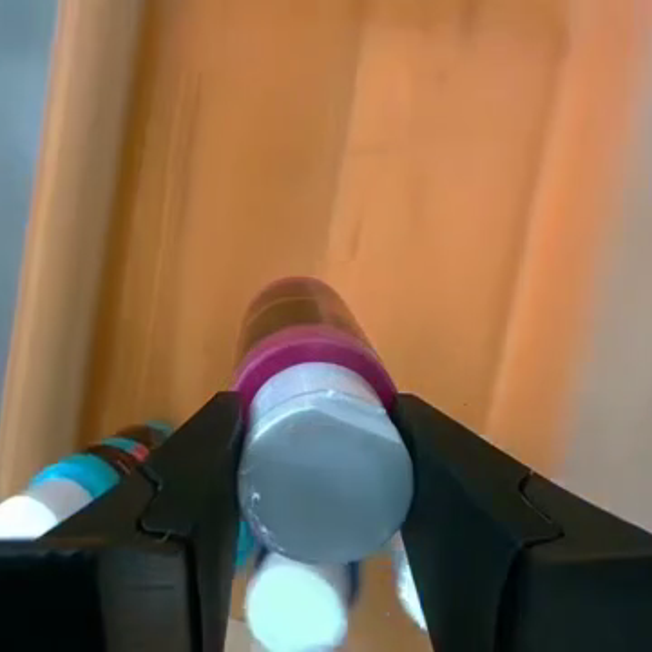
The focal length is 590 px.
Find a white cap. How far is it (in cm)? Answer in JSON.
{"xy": [299, 591], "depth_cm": 15.4}
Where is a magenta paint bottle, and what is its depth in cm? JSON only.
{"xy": [326, 469], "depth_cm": 8.6}
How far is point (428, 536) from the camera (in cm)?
8.7
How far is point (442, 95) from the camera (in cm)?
23.5
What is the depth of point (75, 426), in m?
0.262
